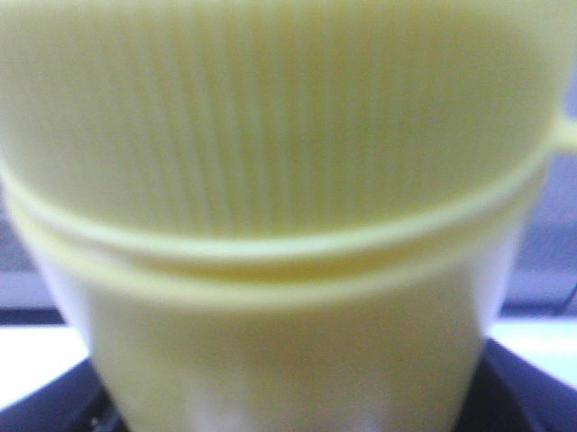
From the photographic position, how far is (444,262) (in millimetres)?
194

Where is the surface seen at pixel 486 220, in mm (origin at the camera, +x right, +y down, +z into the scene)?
(96, 7, 214)

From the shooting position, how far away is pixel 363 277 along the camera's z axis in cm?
11.7

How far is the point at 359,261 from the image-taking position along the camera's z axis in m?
0.107

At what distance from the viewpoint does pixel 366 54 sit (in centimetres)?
13.9

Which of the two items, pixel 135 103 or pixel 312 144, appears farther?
pixel 135 103

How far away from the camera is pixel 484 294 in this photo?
0.216 meters

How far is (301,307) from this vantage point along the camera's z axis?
0.113 meters

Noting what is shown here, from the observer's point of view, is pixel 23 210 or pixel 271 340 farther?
pixel 23 210

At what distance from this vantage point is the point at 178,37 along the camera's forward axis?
138 mm

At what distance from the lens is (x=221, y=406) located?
6.7cm

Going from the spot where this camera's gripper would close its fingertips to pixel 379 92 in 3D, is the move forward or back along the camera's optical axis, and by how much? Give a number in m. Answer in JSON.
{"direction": "forward", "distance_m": 0.030}

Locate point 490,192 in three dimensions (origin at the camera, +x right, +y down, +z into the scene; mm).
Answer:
(97, -6, 212)

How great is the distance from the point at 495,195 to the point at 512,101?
1.78 inches

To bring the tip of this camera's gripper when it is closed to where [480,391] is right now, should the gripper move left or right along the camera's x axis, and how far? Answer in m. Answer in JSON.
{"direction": "right", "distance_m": 0.034}

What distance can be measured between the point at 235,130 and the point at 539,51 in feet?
0.528

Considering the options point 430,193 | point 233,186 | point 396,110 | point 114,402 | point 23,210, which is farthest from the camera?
point 430,193

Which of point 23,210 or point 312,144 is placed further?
point 23,210

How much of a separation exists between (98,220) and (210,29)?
0.094 m

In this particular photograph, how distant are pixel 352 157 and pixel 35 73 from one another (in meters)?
0.125

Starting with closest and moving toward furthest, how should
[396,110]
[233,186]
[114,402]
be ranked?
1. [114,402]
2. [233,186]
3. [396,110]

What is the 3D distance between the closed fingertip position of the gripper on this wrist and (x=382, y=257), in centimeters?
3.7

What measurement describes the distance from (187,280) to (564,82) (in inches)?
6.91

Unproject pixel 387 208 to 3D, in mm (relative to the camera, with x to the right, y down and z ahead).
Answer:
(40, 1, 175)

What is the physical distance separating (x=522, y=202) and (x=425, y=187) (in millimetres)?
87

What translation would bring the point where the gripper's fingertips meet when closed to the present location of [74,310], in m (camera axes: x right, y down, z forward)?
(-0.061, -0.003, 0.006)

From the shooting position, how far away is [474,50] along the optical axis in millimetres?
164
